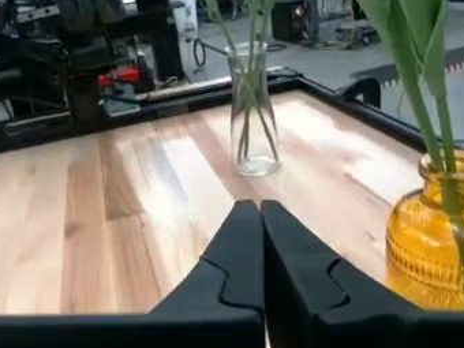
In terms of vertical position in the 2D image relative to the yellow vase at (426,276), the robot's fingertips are further up.
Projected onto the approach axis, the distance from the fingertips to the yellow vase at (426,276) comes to 8.7 cm.
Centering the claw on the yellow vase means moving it 9.4 cm to the right and 8.3 cm down.
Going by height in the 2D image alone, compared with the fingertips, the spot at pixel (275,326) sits lower.
